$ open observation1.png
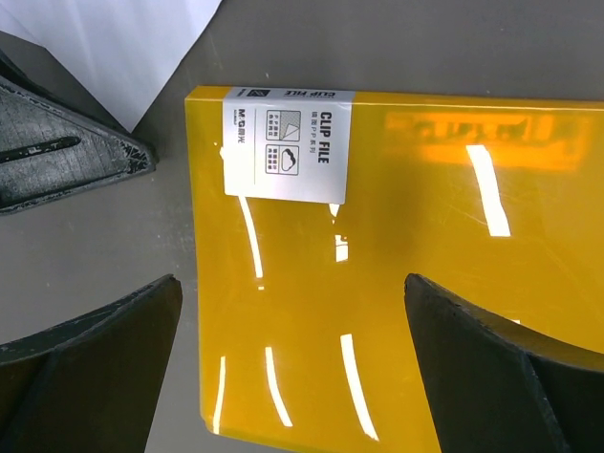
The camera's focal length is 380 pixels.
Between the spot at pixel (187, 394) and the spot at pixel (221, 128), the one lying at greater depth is the spot at pixel (187, 394).
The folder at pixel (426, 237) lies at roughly 205 millimeters from the camera.
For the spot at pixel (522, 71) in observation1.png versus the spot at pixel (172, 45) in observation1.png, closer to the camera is the spot at pixel (522, 71) in observation1.png.
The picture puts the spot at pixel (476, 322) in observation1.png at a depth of 95 millimeters.
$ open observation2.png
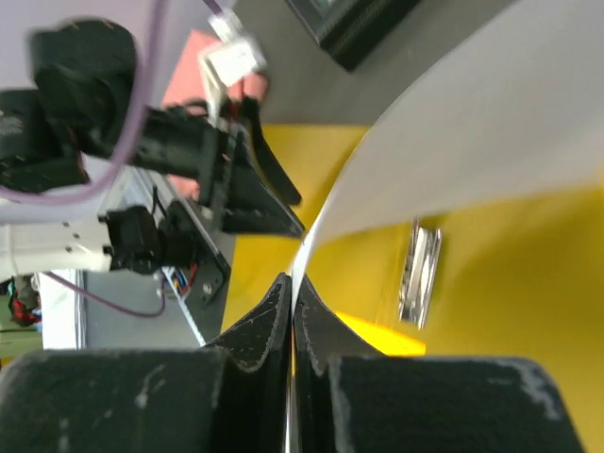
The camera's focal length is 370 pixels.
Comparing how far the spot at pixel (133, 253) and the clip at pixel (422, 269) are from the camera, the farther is the spot at pixel (133, 253).
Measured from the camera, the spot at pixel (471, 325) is 346 millimeters away.
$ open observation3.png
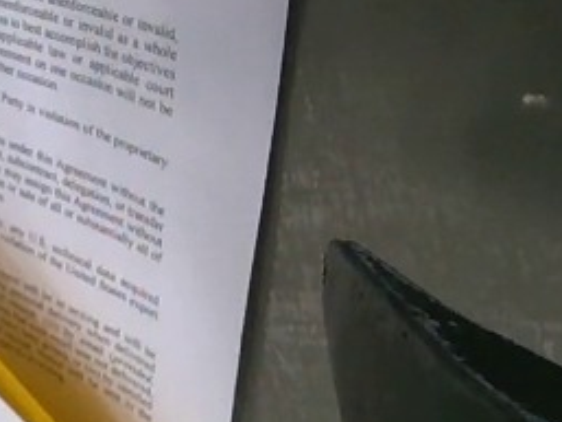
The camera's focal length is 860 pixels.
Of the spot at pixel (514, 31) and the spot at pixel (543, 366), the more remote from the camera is the spot at pixel (514, 31).
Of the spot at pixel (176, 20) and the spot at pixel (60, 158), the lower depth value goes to the spot at pixel (176, 20).
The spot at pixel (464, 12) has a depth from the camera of 151 millimeters.
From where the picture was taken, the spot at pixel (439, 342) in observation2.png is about 364 millimeters away.
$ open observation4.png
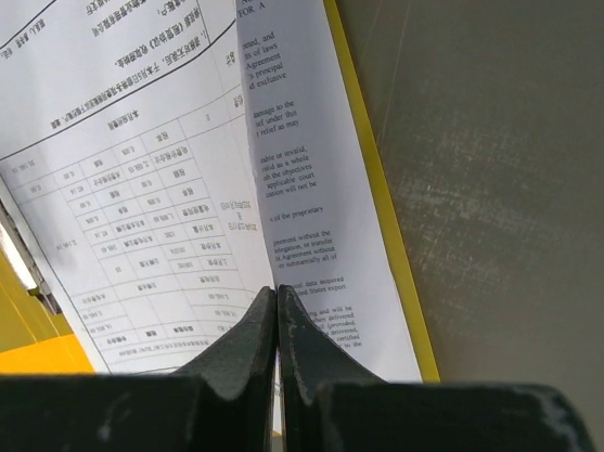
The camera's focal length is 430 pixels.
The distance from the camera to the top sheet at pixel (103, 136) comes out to 220 millimeters.
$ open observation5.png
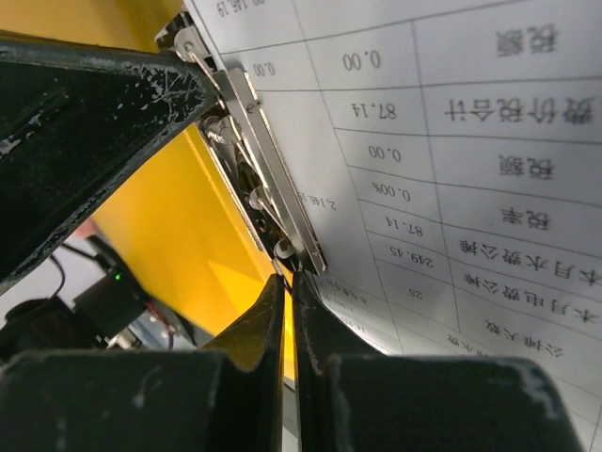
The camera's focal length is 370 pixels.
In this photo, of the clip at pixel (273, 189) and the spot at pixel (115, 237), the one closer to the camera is the clip at pixel (273, 189).
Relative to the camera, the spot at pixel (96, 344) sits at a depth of 393 millimeters.
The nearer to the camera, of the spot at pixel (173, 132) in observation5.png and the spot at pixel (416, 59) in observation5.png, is the spot at pixel (416, 59) in observation5.png.
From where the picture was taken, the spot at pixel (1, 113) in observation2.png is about 277 millimeters away.
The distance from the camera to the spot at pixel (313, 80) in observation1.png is 214 millimeters.
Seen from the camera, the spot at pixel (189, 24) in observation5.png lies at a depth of 100 millimeters.
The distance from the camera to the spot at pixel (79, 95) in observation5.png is 89 millimeters.
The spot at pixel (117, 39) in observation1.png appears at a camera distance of 232 millimeters.
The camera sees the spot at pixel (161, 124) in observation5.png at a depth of 102 millimeters.
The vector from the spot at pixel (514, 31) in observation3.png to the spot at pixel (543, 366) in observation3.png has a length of 70 millimeters.
